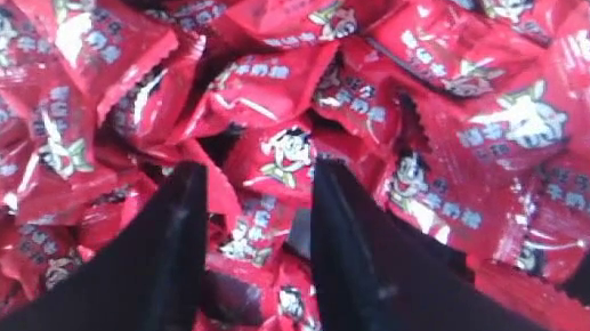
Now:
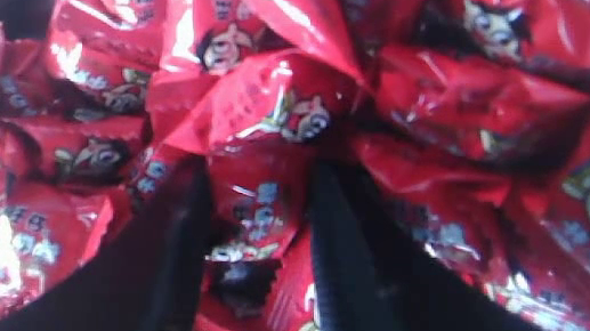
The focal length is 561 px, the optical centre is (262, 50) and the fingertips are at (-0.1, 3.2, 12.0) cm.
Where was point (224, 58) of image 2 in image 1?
out of view
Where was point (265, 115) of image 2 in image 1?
[316, 10]
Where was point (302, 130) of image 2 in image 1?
[337, 30]
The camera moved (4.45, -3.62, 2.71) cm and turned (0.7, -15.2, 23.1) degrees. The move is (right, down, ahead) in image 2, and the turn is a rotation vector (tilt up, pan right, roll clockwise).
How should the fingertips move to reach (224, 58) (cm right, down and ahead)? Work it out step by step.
Match in image 1: out of view, so can't triangulate
Estimated depth ≈ 11.0 cm
Right of the camera = (x - centre x) · depth / focal length = (224 - 262) · 11.0 / 561 = -0.7 cm
Down from the camera = (y - centre y) · depth / focal length = (58 - 50) · 11.0 / 561 = 0.2 cm
Offset = (right, down, depth) - fingertips = (-0.7, 0.2, 11.0) - (-0.1, 3.2, 12.0) = (-0.6, -3.0, -1.0) cm
Would the fingertips close on that exact spot? no
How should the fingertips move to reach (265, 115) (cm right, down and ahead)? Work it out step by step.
Match in image 1: (316, 10)
Lens distortion: small
Without the rotation = (316, 10) rotated by (-0.7, 15.2, -23.1) degrees = (449, -35)
Parallax in x = 449 - 265 = 184 px
Pixels from centre = 449 - 262 = 187 px
Depth = (focal length · move right - pixels from centre · move ahead) / parallax = (561 · 4.45 - 187 · 2.71) / 184 = (2496.45 - 506.77) / 184 = 1989.68 / 184 = 10.8 cm
Right of the camera = (x - centre x) · depth / focal length = (265 - 262) · 10.8 / 561 = 0.1 cm
Down from the camera = (y - centre y) · depth / focal length = (115 - 50) · 10.8 / 561 = 1.3 cm
Offset = (right, down, depth) - fingertips = (0.1, 1.3, 10.8) - (-0.1, 3.2, 12.0) = (0.2, -1.9, -1.2) cm
Would the fingertips close on that exact spot? no
